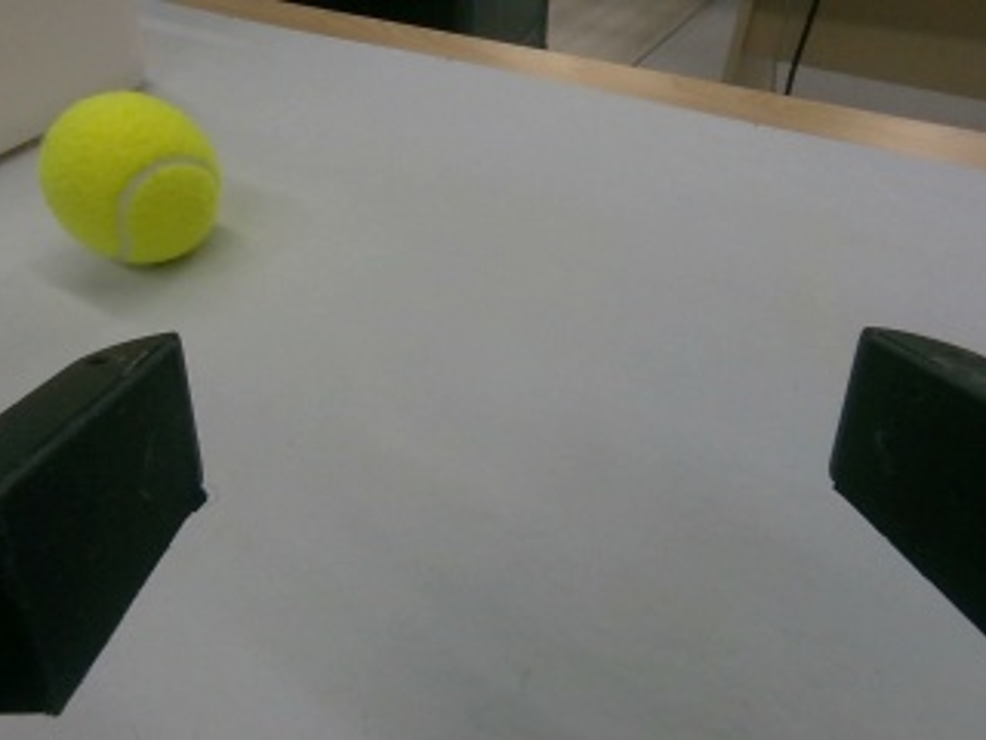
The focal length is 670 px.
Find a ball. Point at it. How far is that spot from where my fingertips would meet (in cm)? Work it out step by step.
Where the fingertips would meet: at (520, 408), depth ~ 11.2 cm
Ball: at (130, 174), depth ~ 24.4 cm
Ahead = object depth - fingertip depth = 24.4 - 11.2 = 13.2 cm
Right of the fingertips ~ -13.2 cm
Down from the fingertips ~ -7.8 cm
Straight-line distance = sqrt(ahead**2 + right**2 + down**2) = sqrt(13.2**2 + (-13.2)**2 + (-7.8)**2) = 20.2 cm
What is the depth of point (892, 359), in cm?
8.2
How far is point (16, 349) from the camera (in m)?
0.250
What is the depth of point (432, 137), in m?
0.371
